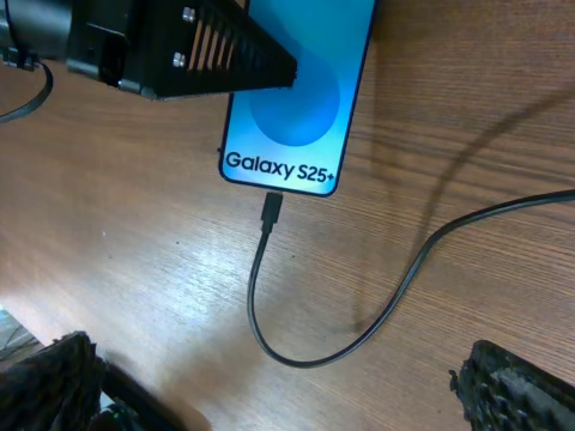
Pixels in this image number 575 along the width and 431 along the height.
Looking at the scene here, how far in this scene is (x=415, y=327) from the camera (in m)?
0.254

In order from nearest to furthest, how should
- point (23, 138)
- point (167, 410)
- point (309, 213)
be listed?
point (309, 213)
point (167, 410)
point (23, 138)

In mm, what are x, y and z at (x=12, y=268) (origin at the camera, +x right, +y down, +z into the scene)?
(-490, 95, 683)

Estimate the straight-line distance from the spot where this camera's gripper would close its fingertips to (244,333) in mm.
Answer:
268

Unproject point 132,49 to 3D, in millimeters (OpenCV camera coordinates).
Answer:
(-71, -76, 177)

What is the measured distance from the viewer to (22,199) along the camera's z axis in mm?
612

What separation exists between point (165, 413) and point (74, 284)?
22.8 cm

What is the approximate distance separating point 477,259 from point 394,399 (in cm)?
11.8

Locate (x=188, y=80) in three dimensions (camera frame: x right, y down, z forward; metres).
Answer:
(-0.049, -0.067, 0.191)

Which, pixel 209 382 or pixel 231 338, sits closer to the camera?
pixel 231 338

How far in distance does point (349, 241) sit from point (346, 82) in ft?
0.353

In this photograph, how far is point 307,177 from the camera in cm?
23.2

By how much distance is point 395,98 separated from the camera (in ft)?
0.786

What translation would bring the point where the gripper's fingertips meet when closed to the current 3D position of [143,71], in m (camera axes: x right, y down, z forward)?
(-0.066, -0.102, 0.085)

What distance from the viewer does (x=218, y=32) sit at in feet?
0.627

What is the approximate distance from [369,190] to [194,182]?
175 mm

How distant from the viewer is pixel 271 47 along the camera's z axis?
0.674ft

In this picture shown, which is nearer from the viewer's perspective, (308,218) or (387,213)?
(387,213)

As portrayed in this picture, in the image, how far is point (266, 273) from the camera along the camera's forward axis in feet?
1.064

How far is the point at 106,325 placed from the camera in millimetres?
506

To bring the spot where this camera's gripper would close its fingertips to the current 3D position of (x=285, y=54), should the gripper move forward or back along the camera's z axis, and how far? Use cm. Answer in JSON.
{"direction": "forward", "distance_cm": 11.6}

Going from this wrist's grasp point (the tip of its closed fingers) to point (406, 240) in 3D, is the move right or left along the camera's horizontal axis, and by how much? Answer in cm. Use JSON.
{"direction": "right", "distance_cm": 7.7}

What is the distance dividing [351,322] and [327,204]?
0.088m

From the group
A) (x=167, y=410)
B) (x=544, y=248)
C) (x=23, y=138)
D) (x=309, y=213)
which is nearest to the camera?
(x=544, y=248)

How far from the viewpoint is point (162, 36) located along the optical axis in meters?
0.178

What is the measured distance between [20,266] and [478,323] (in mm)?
713

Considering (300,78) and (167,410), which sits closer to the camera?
(300,78)
